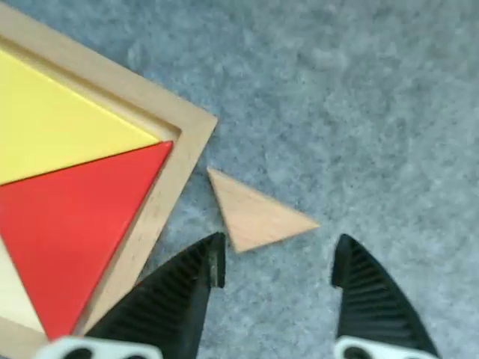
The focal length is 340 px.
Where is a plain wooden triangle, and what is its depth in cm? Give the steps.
Pixel: (254, 213)
Endpoints: (235, 251), (264, 194)
Apparent size = sqrt((264 - 235)**2 + (251 - 194)**2) = 64 px
Real size ~ 2.4 cm
Distance = focal length * real size / apparent size = 340 * 2.4 / 64 = 12.8 cm
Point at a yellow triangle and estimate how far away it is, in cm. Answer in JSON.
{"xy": [60, 128], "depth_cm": 11.7}
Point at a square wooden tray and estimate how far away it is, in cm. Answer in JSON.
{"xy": [190, 146], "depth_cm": 12.0}
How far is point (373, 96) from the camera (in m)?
0.12
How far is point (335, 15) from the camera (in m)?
0.12
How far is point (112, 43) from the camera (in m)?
0.12
